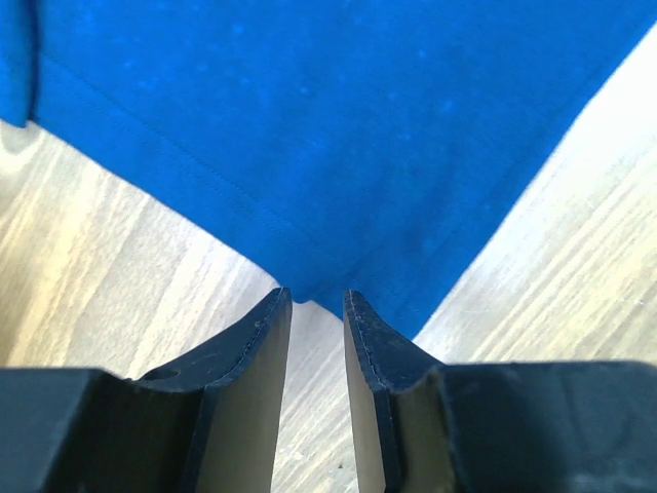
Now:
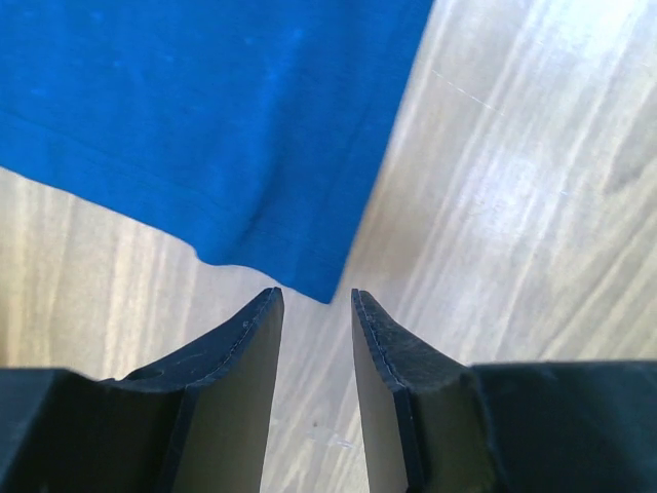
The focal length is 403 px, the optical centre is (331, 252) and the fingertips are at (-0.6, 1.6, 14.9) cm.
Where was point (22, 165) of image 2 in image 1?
[100, 154]
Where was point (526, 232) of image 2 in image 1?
[596, 329]
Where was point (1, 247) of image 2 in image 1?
[46, 229]
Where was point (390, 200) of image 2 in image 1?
[479, 278]
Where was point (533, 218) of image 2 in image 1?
[606, 318]
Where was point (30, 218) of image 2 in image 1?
[91, 208]
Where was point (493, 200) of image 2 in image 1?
[576, 296]
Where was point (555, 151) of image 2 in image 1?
[644, 266]
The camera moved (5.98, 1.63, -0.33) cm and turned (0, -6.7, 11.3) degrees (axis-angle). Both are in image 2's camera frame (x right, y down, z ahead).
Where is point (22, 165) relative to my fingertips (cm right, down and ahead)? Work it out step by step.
Match in image 1: (100, 154)
Lens distortion: small
With the camera's turn undone = (100, 154) rotated by (0, 6.7, -11.3) degrees = (145, 200)
Shift in x = 145 - 22 = 123 px
Pixels from centre = 145 - 331 = -186 px
Depth = (focal length * move right - pixels from centre * move ahead) / shift = (403 * 5.98 - (-186) * (-0.33)) / 123 = (2409.94 - 61.38) / 123 = 2348.56 / 123 = 19.1 cm
Right of the camera ≈ -14.9 cm
Down from the camera ≈ -4.2 cm
From the fingertips = (right, down, depth) - fingertips = (-14.9, -4.2, 19.1) - (-0.6, 1.6, 14.9) = (-14.3, -5.8, 4.2) cm
Would the fingertips close on that exact spot? no
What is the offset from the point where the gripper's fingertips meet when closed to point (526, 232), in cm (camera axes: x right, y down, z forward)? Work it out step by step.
Match in image 1: (596, 329)
Lens distortion: small
With the camera's turn undone = (596, 329) rotated by (0, 6.7, -11.3) degrees = (681, 273)
Shift in x = 681 - 526 = 155 px
Pixels from centre = 681 - 331 = 350 px
Depth = (focal length * move right - pixels from centre * move ahead) / shift = (403 * 5.98 - 350 * (-0.33)) / 155 = (2409.94 - (-115.5)) / 155 = 2525.44 / 155 = 16.3 cm
Right of the camera = (x - centre x) * depth / focal length = (526 - 331) * 16.3 / 403 = 7.9 cm
Down from the camera = (y - centre y) * depth / focal length = (232 - 252) * 16.3 / 403 = -0.8 cm
From the fingertips = (right, down, depth) - fingertips = (7.9, -0.8, 16.3) - (-0.6, 1.6, 14.9) = (8.5, -2.4, 1.4) cm
Would the fingertips close on that exact spot? no
